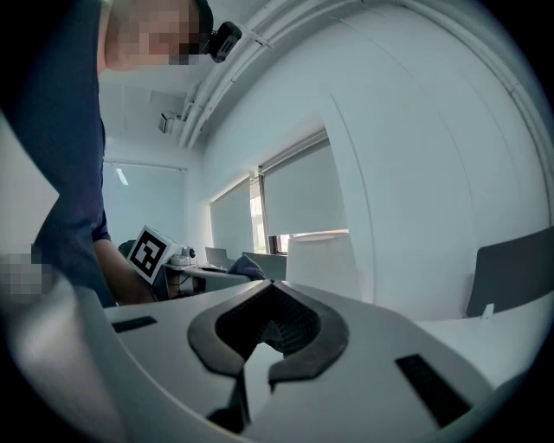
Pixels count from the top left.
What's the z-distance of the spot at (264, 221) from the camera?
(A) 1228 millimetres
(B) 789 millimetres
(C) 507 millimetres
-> (A)
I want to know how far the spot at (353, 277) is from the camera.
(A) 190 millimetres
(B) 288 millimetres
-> (A)
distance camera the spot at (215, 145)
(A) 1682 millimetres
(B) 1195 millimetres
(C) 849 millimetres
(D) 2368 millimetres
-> (A)
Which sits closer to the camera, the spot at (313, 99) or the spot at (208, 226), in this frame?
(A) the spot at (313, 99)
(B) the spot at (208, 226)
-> (A)
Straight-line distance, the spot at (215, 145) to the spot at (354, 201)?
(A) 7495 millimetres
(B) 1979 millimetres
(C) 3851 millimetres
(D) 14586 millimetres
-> (B)
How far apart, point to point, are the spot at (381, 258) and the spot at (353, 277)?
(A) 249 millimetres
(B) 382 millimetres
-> (B)
